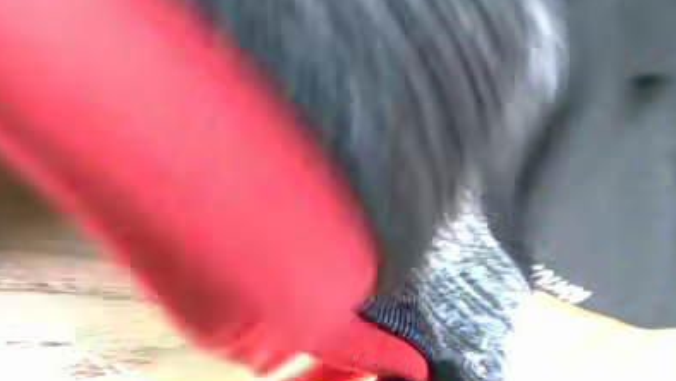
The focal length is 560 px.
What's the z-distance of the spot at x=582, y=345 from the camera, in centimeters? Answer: 23.3
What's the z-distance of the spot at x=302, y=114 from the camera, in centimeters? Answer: 11.1
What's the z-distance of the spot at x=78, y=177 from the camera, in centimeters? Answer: 9.2
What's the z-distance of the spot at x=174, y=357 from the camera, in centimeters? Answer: 11.6
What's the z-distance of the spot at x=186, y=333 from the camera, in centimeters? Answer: 11.5
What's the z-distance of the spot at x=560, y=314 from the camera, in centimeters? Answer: 21.0
